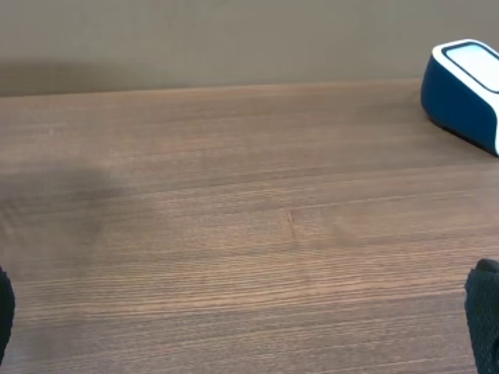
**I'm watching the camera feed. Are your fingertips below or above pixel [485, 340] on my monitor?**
above

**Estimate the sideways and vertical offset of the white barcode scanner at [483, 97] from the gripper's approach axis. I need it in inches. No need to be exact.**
10 in to the right; 4 in down

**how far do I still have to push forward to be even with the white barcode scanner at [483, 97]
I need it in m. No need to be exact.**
~0.35 m

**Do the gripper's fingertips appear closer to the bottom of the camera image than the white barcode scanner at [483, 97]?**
yes

